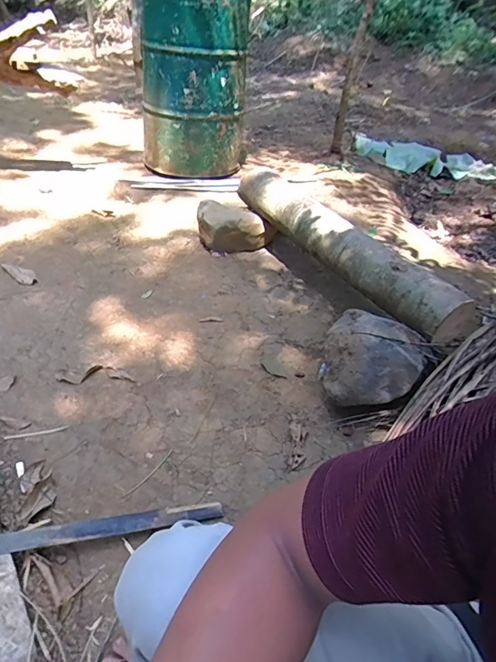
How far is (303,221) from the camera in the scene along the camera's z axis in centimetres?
152.8

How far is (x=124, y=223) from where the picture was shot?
2.00m

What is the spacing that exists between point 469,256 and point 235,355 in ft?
4.42

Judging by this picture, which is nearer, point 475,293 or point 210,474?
point 210,474

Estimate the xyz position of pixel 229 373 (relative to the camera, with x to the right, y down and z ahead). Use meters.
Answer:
(-0.053, 0.120, 1.238)

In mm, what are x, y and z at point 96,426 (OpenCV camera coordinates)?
(-366, 230, 1059)

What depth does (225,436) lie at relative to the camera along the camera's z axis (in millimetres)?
1066

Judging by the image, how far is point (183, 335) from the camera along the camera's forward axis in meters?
1.37

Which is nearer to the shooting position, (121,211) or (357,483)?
(357,483)

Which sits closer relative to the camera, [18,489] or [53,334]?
[18,489]

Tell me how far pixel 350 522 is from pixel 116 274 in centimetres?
151.6

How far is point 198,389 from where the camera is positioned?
1186 mm

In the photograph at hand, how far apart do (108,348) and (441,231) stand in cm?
177.2

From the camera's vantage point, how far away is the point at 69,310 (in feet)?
4.65

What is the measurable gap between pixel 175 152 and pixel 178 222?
0.65 m

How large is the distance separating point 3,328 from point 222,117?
1718mm

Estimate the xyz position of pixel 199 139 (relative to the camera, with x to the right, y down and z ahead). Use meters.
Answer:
(-0.270, -1.064, 2.441)

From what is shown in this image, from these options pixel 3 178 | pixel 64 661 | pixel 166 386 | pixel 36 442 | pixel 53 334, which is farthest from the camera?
pixel 3 178

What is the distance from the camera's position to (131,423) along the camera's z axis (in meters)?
1.08

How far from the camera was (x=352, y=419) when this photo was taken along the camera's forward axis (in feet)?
3.62

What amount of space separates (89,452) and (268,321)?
0.70 metres

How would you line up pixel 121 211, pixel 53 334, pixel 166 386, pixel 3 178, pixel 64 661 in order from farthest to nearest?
pixel 3 178
pixel 121 211
pixel 53 334
pixel 166 386
pixel 64 661

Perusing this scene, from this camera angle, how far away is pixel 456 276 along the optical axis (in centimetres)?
176.8
